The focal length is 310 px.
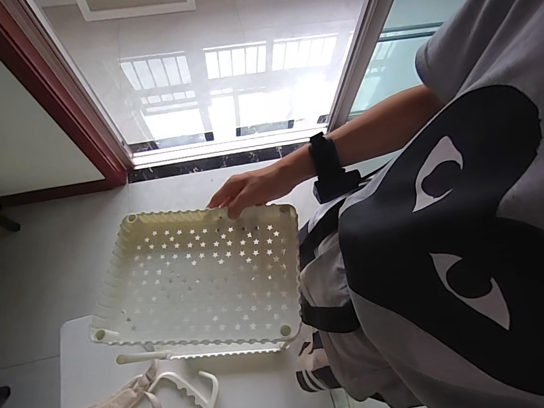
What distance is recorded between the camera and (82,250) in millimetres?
1547

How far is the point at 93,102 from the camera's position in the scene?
127.3 centimetres

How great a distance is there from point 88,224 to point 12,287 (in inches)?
15.50

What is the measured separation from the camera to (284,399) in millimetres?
823

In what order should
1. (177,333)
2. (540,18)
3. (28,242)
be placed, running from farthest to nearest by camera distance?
(28,242), (177,333), (540,18)

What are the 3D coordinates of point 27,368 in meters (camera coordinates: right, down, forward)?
(-1.008, 0.680, 1.294)

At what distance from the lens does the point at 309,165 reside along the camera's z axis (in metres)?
0.46

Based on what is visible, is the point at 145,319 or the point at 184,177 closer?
the point at 145,319

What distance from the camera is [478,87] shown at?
252mm

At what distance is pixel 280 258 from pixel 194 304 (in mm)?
143

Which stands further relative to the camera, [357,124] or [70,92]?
[70,92]

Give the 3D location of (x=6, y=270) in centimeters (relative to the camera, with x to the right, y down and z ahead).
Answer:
(-115.7, 28.8, 136.5)

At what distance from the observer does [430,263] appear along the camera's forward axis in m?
0.27

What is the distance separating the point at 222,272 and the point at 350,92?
1.36 metres

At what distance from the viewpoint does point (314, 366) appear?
1.920 feet

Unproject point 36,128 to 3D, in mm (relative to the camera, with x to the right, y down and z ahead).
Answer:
(-925, -296, 1234)

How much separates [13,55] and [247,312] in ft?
3.55

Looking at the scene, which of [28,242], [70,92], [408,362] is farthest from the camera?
[28,242]

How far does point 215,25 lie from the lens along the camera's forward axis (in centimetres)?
241.1

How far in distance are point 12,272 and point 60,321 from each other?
29.7 cm

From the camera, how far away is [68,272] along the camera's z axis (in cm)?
150.0

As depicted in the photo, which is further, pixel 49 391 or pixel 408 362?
pixel 49 391

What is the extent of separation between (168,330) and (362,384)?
0.28 m
